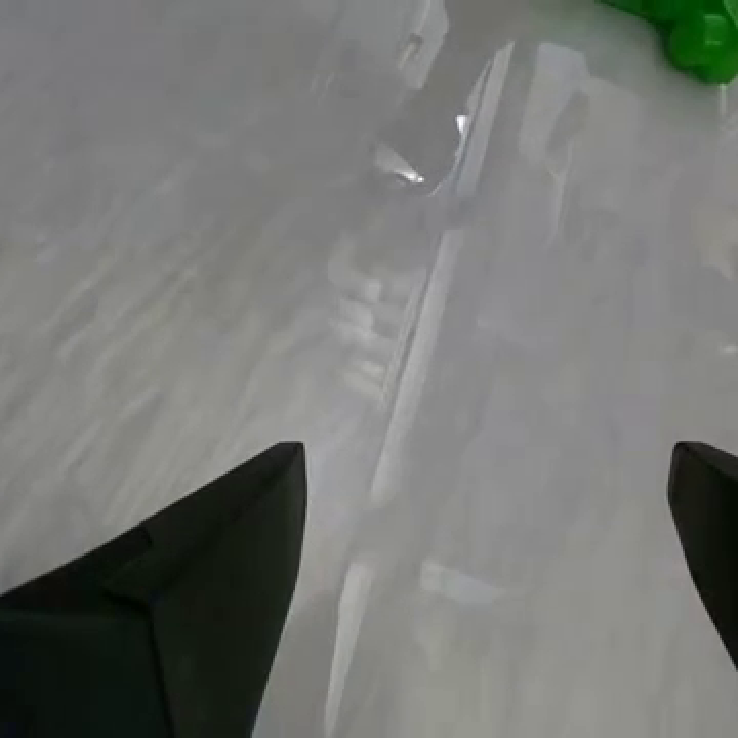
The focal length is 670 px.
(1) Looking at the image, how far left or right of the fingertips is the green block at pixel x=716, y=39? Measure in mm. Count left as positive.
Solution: -144
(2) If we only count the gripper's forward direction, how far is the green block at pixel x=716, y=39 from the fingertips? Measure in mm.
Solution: 295
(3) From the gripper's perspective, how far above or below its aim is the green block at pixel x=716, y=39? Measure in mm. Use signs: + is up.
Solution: +96
